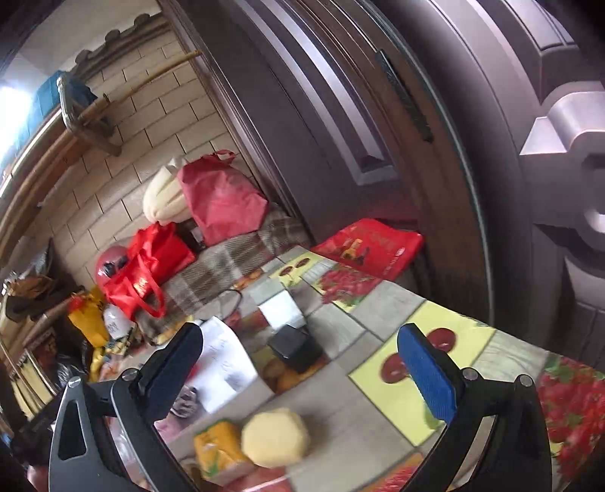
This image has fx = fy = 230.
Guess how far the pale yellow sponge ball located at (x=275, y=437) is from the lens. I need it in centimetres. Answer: 16.0 centimeters
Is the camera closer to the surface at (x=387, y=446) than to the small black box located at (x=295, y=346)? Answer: yes
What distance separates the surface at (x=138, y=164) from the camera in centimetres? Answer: 88.4 centimeters
